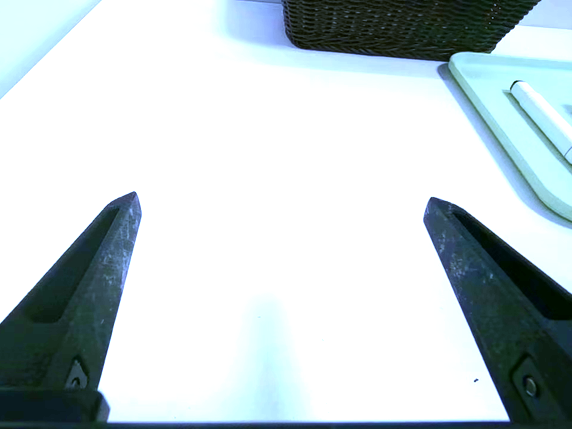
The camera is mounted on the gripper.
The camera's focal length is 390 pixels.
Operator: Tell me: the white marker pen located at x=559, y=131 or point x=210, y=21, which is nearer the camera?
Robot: the white marker pen located at x=559, y=131
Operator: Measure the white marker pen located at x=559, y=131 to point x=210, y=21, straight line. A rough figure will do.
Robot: 15 in
